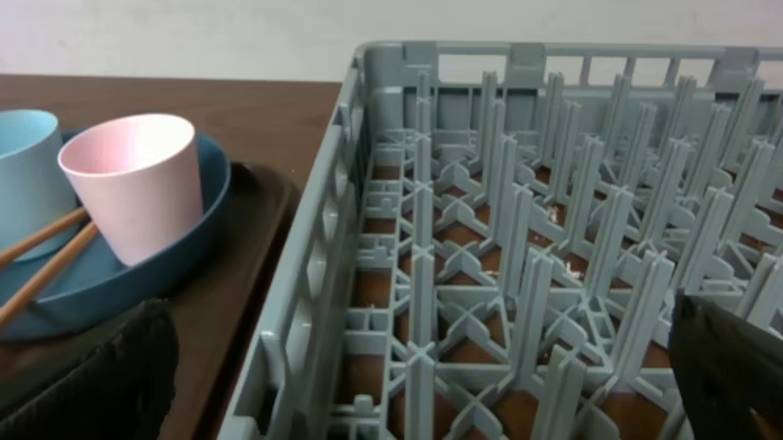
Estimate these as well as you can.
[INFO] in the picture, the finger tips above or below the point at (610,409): above
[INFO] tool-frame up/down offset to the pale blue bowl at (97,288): down 10.1 cm
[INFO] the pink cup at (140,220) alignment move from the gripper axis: left 16.2 cm, then down 8.8 cm
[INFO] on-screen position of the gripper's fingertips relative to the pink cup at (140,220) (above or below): below
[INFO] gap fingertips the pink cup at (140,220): 26.1 cm
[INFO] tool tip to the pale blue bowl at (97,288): 23.6 cm
